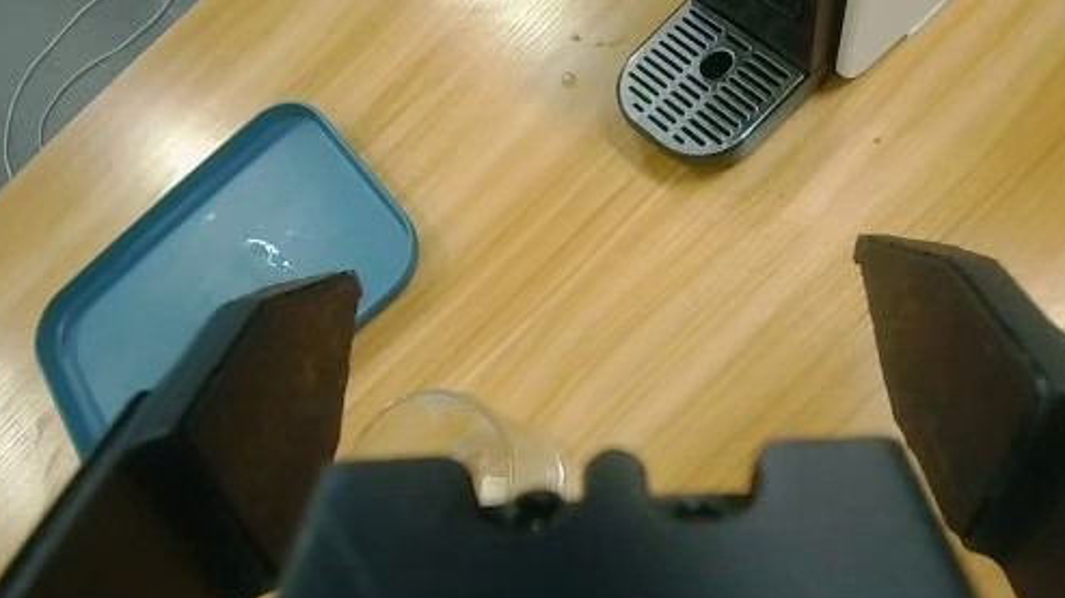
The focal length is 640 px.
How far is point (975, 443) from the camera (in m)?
0.086
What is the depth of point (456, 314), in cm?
36.1
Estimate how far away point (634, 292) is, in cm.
34.1
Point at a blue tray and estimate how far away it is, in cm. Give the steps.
Pixel: (281, 206)
Edges: (65, 423), (367, 171)
Span in pixels = sqrt((367 - 65)^2 + (423 - 171)^2) = 393 px
Physical span: about 24.1 cm
Distance from the camera = focal length * physical span / span in pixels = 640 * 24.1 / 393 = 39.2 cm
